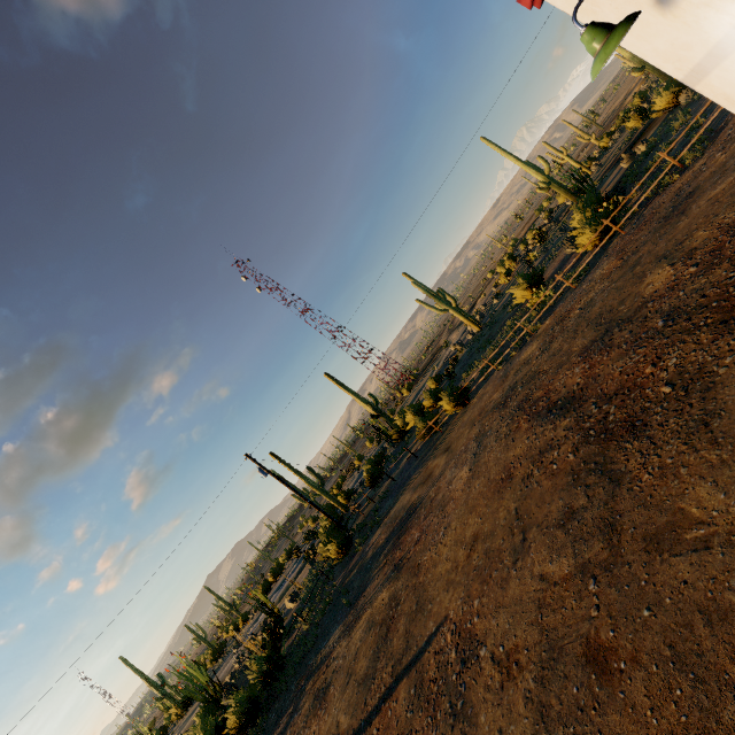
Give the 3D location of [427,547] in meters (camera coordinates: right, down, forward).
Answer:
(1.84, 5.49, 11.23)

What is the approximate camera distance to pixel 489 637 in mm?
6160

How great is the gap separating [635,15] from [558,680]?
668cm

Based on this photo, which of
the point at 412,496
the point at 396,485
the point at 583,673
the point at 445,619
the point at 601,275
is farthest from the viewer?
the point at 396,485

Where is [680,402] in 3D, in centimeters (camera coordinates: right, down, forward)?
(485, 54, 569)

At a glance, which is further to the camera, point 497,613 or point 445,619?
point 445,619

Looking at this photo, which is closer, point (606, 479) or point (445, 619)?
point (606, 479)

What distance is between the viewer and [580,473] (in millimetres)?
6754

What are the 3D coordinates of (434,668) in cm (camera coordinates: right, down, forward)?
(128, 573, 699)

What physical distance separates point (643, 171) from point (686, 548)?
22463mm

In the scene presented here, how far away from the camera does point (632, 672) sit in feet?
12.7

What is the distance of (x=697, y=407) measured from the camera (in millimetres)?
5328

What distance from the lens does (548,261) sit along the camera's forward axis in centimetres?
2877

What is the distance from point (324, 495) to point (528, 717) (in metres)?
30.6

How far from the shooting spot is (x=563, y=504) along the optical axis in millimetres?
6594

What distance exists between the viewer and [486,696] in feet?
17.8

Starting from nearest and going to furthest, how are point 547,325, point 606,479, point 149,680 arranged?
1. point 606,479
2. point 547,325
3. point 149,680

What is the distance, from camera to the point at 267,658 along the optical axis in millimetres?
16719

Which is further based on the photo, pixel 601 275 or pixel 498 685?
pixel 601 275

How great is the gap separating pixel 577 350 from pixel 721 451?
641 cm

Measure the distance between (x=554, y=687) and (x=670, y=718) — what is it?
1.48 m

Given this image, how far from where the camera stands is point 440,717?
6.00 meters

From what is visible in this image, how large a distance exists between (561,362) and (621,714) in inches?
351
